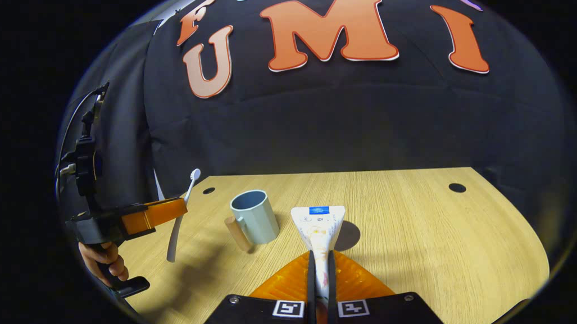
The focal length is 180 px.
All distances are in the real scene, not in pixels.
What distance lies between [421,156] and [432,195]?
0.158 metres

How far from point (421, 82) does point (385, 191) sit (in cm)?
33.9

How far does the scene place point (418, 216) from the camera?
271 mm

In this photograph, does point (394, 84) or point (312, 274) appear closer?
point (312, 274)

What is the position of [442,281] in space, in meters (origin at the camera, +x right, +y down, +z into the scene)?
(0.205, 0.188, 0.122)

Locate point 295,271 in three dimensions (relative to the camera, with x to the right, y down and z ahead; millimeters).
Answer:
(1, 82, 100)

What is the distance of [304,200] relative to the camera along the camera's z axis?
0.441 m

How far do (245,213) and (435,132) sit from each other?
0.517m

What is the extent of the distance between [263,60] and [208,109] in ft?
1.013

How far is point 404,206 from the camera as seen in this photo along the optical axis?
0.316 m

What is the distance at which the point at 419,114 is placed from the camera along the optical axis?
0.365 m

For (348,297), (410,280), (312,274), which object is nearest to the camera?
(348,297)

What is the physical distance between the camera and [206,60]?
0.537m

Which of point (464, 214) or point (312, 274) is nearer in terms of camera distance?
point (312, 274)

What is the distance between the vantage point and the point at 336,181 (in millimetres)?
498

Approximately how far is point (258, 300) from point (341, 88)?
1.621 ft

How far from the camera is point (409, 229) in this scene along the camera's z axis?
0.249 m

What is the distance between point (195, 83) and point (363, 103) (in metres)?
0.646

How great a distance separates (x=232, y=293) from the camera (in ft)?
0.678

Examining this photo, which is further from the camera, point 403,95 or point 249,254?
point 403,95

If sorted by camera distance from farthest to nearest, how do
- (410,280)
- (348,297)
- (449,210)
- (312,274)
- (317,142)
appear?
(317,142)
(449,210)
(410,280)
(312,274)
(348,297)

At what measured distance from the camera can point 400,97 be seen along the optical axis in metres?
0.367

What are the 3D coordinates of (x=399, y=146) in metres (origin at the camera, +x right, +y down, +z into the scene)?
(0.310, -0.057, 0.437)
